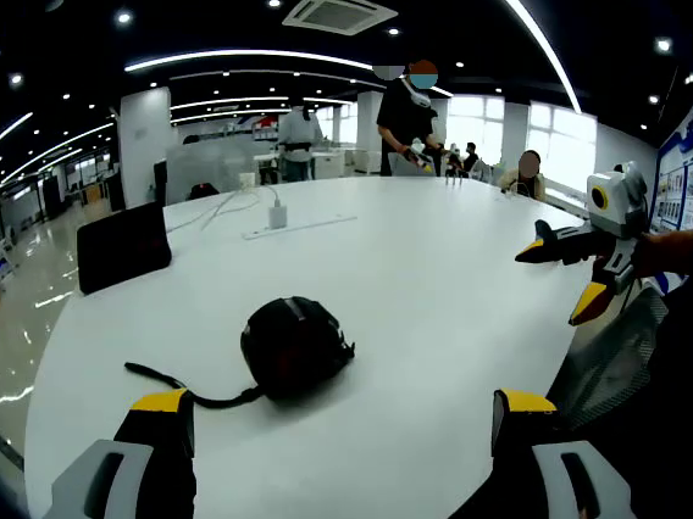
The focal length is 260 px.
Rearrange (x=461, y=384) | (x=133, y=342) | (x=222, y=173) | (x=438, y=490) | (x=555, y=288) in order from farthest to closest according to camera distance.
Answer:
(x=222, y=173) > (x=555, y=288) > (x=133, y=342) > (x=461, y=384) > (x=438, y=490)

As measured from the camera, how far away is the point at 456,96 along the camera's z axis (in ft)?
17.047

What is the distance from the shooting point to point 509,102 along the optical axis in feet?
13.522

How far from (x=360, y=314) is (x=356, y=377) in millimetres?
103

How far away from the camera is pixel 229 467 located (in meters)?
0.145

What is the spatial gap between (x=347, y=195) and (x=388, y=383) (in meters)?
0.827

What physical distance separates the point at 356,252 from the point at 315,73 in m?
5.500

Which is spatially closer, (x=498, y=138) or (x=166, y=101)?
(x=166, y=101)

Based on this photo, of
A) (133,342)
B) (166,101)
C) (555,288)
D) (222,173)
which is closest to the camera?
(133,342)

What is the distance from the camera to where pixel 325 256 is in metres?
0.489

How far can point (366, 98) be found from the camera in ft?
18.494

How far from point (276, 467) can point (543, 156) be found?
19.479 ft

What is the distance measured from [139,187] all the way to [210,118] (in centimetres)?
274.5

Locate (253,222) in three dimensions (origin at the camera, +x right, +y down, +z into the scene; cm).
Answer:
(-25.7, -10.5, 67.6)

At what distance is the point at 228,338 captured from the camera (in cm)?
28.5

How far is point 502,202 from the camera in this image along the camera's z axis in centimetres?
115.8

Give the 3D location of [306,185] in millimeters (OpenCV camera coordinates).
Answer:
(-183, -342, 1153)

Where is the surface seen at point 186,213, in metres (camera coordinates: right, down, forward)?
(-0.575, -0.173, 0.791)

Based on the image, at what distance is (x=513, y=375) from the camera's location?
0.230m

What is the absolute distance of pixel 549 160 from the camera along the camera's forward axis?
371.6 cm

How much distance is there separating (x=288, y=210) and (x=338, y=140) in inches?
237.06

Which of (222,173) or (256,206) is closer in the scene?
(256,206)

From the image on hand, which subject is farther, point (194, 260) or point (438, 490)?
point (194, 260)
